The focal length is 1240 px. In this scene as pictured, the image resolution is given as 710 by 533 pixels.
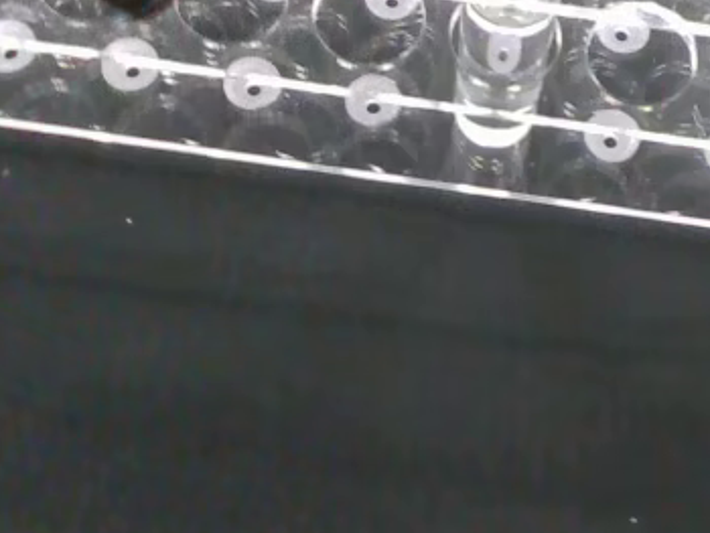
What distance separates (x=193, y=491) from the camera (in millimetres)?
224

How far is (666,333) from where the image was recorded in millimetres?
231

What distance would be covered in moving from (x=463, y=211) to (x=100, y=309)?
0.071 metres

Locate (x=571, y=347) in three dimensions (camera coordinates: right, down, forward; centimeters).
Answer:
(4.1, 1.5, 23.1)

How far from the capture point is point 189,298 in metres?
0.236

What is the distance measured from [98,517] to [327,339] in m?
0.051

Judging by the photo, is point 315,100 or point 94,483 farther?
point 315,100

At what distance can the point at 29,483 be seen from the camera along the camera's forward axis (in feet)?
0.739

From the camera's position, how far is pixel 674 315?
0.763 feet

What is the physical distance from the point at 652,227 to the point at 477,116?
4.2 centimetres

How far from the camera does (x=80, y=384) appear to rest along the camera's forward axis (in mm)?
231

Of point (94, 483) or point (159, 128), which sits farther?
point (159, 128)

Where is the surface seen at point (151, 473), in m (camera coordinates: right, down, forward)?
(-0.036, 0.037, 0.225)

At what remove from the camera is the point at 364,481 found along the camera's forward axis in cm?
22.3

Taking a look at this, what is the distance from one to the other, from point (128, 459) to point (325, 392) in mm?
36

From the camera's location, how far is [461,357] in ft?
0.757

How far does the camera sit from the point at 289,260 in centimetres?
23.8

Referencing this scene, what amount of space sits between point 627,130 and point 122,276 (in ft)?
0.327

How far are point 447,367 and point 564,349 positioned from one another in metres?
0.023

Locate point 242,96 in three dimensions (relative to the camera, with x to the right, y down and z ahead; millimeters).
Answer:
(-22, -34, 248)
